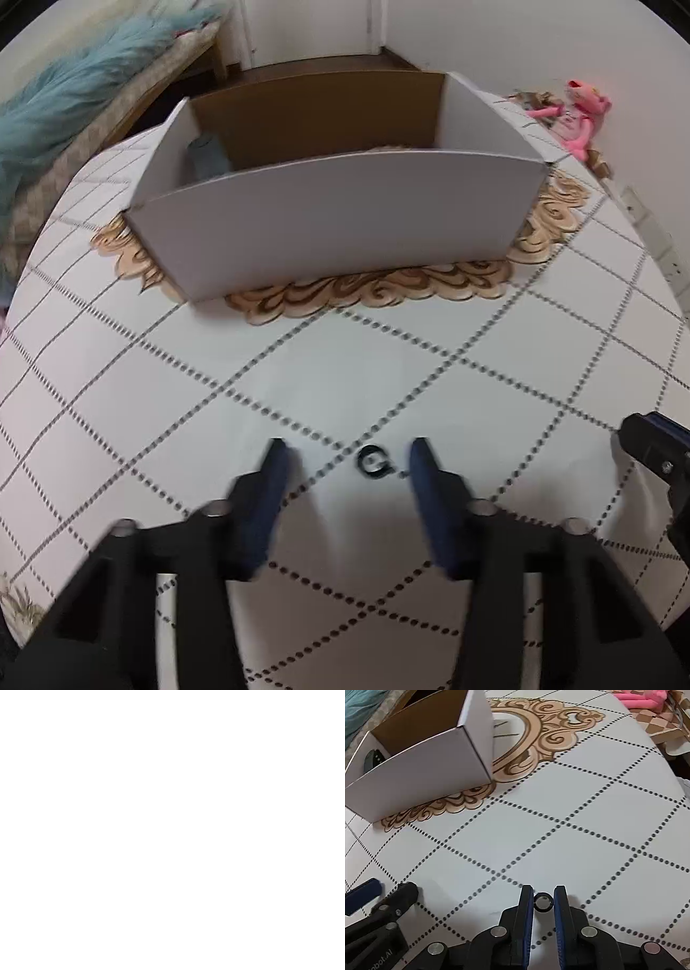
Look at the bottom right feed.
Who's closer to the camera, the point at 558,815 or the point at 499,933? the point at 499,933
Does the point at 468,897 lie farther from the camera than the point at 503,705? no
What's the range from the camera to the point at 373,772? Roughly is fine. 15 centimeters
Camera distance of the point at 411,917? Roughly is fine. 15 centimeters
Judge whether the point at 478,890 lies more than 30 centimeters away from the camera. no
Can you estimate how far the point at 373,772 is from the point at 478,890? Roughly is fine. 14 centimeters
